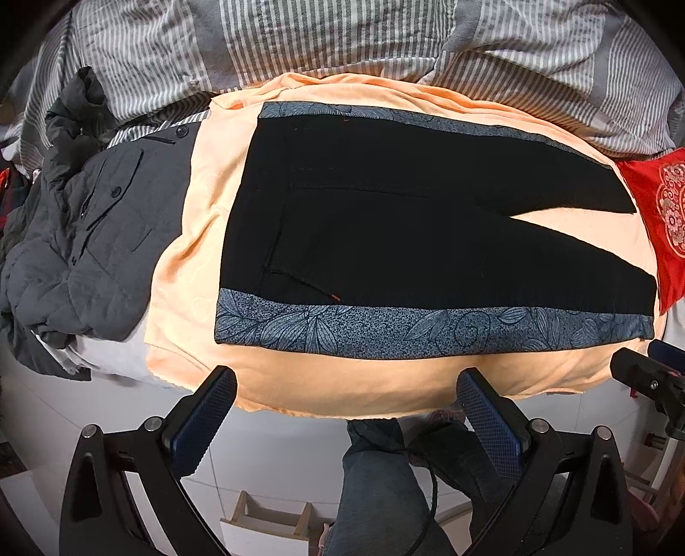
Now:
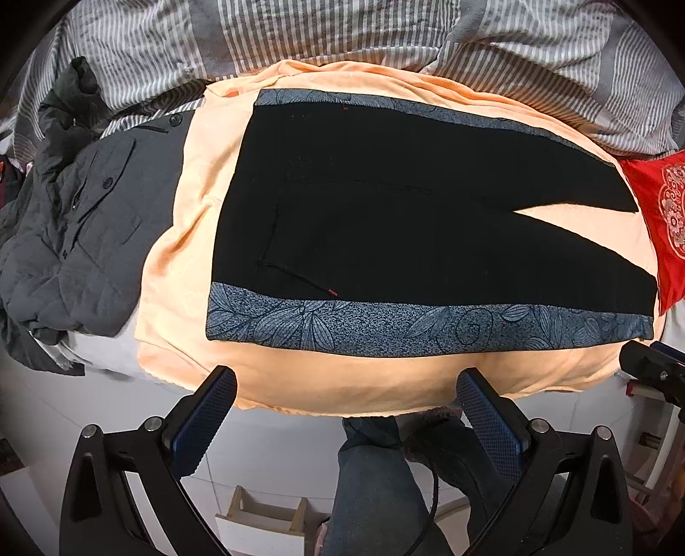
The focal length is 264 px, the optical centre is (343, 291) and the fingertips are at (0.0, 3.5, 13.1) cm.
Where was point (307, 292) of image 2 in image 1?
[311, 297]
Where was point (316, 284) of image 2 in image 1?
[319, 289]
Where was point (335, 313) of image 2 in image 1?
[338, 317]
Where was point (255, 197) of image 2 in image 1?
[261, 207]
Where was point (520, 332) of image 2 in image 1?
[518, 334]
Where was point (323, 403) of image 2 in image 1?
[326, 405]
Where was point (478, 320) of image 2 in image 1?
[476, 322]
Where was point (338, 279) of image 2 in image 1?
[341, 283]
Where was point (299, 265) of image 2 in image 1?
[303, 271]
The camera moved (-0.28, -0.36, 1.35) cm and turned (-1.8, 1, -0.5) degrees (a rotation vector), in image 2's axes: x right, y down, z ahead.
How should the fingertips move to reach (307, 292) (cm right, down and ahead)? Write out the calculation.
Same point in image 1: (311, 297)
Lens distortion: small
Corrected for the turn = (311, 297) rotated by (1.8, -1, 0.5) degrees = (306, 288)
Disparity in y = 288 - 292 = -4 px, too small to triangulate
Estimated depth ~ 25.9 cm
Right of the camera = (x - centre x) * depth / focal length = (307 - 343) * 25.9 / 264 = -3.5 cm
Down from the camera = (y - centre y) * depth / focal length = (292 - 291) * 25.9 / 264 = 0.1 cm
From the fingertips = (right, down, depth) - fingertips = (-3.5, 0.1, 25.9) - (0.0, 3.5, 13.1) = (-3.5, -3.4, 12.8) cm
Between the fingers? no
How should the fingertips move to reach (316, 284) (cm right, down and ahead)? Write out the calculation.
Same point in image 1: (319, 289)
Lens distortion: small
Corrected for the turn = (319, 289) rotated by (1.8, -1, 0.5) degrees = (314, 280)
Disparity in y = 280 - 284 = -4 px, too small to triangulate
Estimated depth ~ 25.9 cm
Right of the camera = (x - centre x) * depth / focal length = (316 - 343) * 25.9 / 264 = -2.6 cm
Down from the camera = (y - centre y) * depth / focal length = (284 - 291) * 25.9 / 264 = -0.7 cm
From the fingertips = (right, down, depth) - fingertips = (-2.6, -0.7, 25.9) - (0.0, 3.5, 13.1) = (-2.6, -4.2, 12.8) cm
Between the fingers? no
